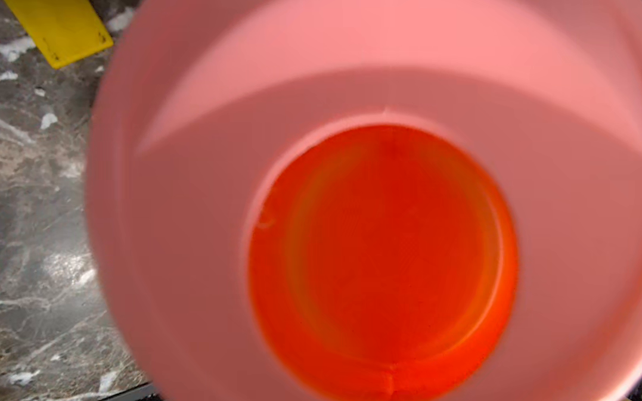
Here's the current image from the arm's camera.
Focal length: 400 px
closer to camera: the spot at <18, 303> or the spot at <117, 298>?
The spot at <117, 298>.

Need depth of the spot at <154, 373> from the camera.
6.6 cm.

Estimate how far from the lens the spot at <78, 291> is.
25.7 cm.

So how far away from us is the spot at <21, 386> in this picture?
25.8 cm.

